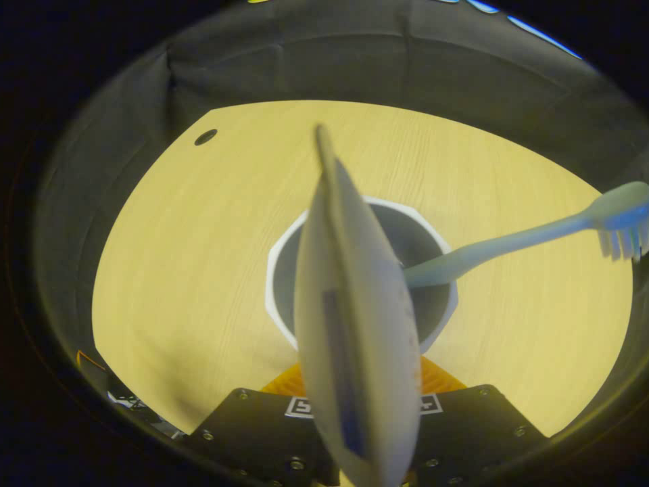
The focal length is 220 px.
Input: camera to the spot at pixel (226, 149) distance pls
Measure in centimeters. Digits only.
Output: 31.9
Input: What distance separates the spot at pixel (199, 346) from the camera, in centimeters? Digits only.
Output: 19.2
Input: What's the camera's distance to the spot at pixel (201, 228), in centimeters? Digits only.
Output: 25.4
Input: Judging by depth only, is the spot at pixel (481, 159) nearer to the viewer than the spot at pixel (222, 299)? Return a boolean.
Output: False
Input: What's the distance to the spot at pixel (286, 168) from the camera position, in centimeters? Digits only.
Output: 27.2
